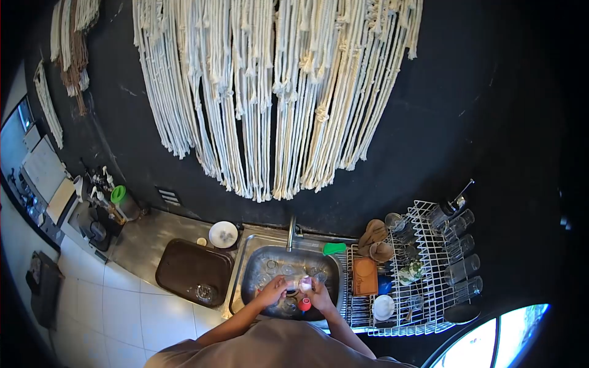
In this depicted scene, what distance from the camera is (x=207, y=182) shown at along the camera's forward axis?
777mm

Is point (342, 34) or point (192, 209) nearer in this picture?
point (342, 34)

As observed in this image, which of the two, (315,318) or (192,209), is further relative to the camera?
(192,209)

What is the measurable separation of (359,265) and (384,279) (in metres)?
0.17

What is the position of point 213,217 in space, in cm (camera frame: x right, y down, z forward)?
(-36.9, 19.0, 91.5)

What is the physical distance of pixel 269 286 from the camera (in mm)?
543

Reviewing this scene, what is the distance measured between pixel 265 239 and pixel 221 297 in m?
0.37

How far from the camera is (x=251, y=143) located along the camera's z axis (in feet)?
1.58

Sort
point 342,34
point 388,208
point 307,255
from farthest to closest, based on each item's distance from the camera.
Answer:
point 307,255, point 388,208, point 342,34

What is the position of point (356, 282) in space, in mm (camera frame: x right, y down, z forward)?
(335, 480, 745)

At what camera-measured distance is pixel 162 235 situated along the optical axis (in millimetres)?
885

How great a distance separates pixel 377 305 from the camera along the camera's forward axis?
0.67 meters

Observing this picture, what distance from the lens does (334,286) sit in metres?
0.84

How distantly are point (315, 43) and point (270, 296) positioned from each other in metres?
0.66

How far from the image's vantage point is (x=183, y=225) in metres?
0.94

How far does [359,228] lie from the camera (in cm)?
81.8

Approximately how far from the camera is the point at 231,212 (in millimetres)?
885

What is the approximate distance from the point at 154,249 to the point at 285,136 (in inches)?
37.75

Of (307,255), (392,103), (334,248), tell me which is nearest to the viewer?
(392,103)

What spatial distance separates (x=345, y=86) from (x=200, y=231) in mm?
950

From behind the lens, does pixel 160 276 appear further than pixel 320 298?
Yes

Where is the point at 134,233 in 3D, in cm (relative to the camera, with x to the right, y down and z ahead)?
(-94.2, 32.8, 86.0)

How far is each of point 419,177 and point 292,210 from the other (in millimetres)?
519
